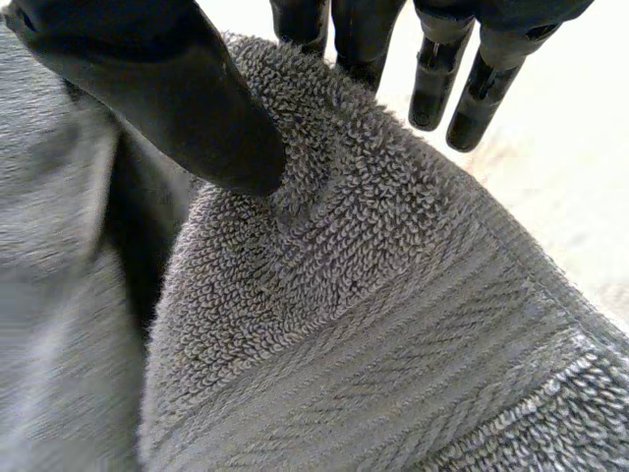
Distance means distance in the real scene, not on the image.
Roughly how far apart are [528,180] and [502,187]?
3.8 centimetres

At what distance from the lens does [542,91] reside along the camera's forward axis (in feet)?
2.134

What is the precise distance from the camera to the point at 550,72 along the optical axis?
65.3 cm

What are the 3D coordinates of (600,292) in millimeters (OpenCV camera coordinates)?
(394, 81, 523)

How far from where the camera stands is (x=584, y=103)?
0.610m

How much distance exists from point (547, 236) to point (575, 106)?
223 mm

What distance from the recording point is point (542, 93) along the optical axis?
0.649m

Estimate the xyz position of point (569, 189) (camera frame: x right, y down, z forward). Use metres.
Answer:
(0.392, -0.066, 0.582)

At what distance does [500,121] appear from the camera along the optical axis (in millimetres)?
670

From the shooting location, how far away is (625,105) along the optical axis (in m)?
0.579

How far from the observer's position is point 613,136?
1.885 feet

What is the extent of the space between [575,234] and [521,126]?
8.11 inches

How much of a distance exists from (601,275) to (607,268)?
1.2cm

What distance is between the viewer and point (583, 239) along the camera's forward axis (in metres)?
0.552

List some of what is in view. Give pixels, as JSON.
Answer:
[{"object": "towel", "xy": [373, 325]}]
